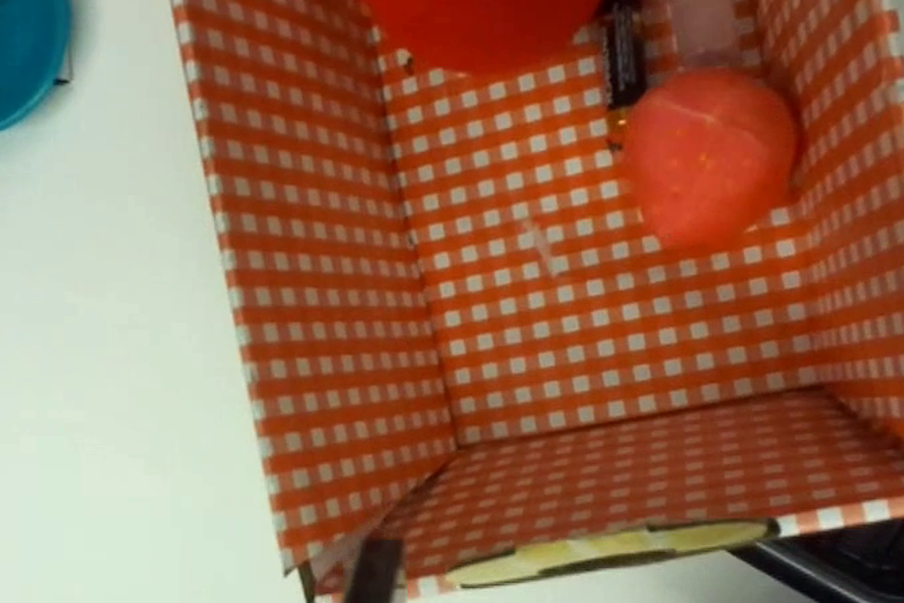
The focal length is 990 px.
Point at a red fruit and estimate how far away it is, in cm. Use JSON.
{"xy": [714, 135], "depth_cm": 27.7}
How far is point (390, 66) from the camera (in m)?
0.357
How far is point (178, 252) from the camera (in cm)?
41.4
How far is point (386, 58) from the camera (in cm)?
35.7
